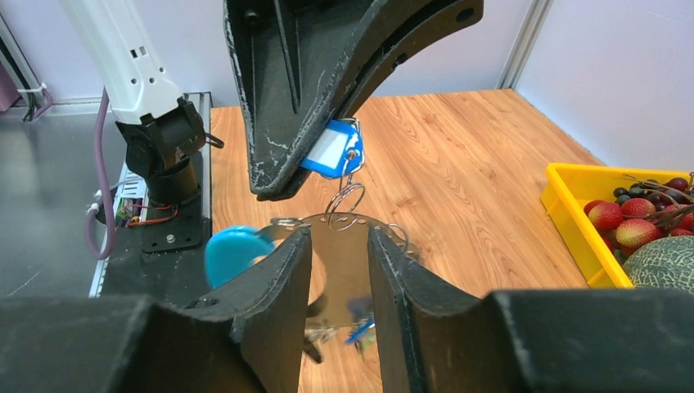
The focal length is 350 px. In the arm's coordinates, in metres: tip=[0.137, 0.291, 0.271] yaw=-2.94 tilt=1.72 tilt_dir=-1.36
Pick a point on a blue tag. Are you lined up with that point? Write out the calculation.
Blue tag: pixel (331, 151)
Going straight down, the gripper lands: below the image
Gap right in the image ≈ -0.001 m
Gap up in the image ≈ 0.014 m
Image right, in the arm's axes = (cos(yaw), sin(yaw)) = (cos(-2.94), sin(-2.94)) = (-0.980, -0.200)
Image up, in the arm's axes = (-sin(yaw), cos(yaw)) = (0.200, -0.980)
Move = gap right × image right + gap up × image up = -0.001 × (-0.980, -0.200) + 0.014 × (0.200, -0.980) = (0.004, -0.014) m
New position = tip + move = (0.137, 0.291) + (0.004, -0.014) = (0.141, 0.277) m
Distance to move = √(0.004² + (-0.014)²) = 0.015 m
Lined up (within 0.02 m)? 0.015 < 0.02, so yes
